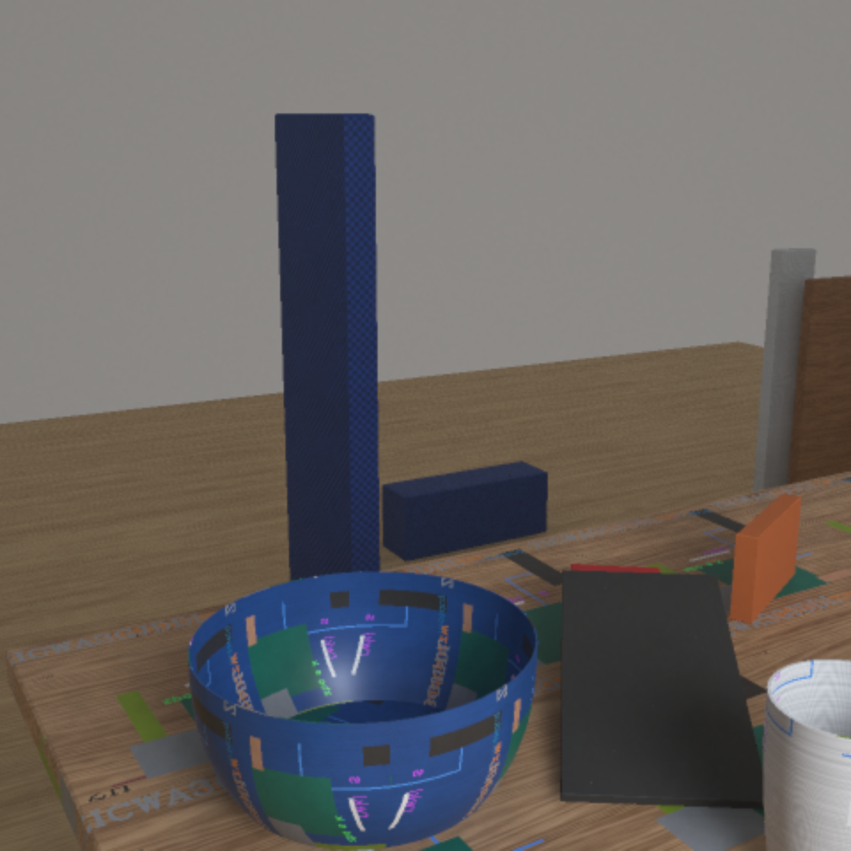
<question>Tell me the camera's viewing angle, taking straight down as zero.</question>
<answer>75 deg</answer>
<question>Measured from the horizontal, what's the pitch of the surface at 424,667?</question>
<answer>68 deg</answer>
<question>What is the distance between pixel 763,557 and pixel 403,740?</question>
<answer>0.42 m</answer>
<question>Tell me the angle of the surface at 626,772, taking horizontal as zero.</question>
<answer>9 deg</answer>
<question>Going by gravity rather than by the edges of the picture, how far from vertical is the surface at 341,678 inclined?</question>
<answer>26 deg</answer>
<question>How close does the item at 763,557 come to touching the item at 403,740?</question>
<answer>0.25 m</answer>
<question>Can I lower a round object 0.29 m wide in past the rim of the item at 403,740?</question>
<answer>No</answer>
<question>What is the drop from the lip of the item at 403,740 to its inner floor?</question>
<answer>0.09 m</answer>
